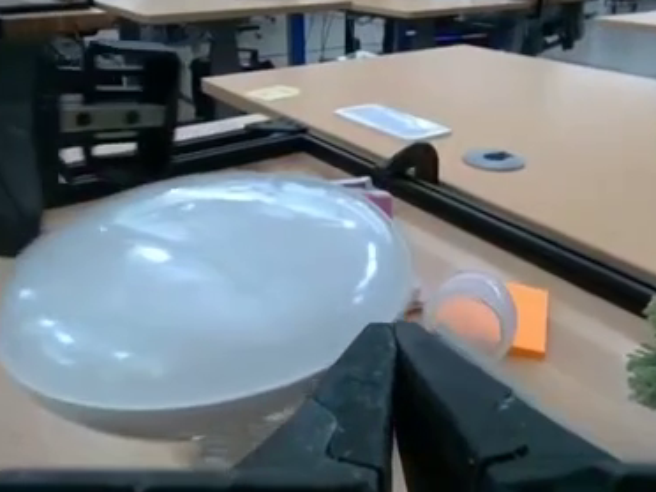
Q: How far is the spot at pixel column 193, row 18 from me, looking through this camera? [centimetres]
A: Somewhere near 186.5 centimetres.
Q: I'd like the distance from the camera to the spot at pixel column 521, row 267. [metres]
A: About 0.457 metres from the camera.
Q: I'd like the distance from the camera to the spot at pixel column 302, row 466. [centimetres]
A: Estimated at 5.7 centimetres.
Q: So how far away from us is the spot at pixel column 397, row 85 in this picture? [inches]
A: Maybe 41.5 inches.
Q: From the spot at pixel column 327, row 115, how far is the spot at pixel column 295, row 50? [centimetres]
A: Just about 272.2 centimetres.
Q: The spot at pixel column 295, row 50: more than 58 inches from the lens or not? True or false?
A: true
